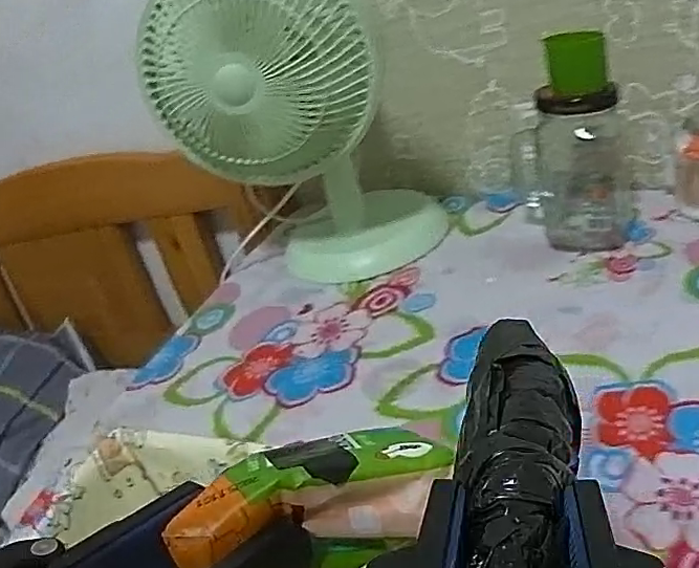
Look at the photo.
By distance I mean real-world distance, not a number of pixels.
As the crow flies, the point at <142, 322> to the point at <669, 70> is 85.0 centimeters.
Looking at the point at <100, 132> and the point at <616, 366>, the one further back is the point at <100, 132>.
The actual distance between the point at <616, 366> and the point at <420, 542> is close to 34.7 centimeters.
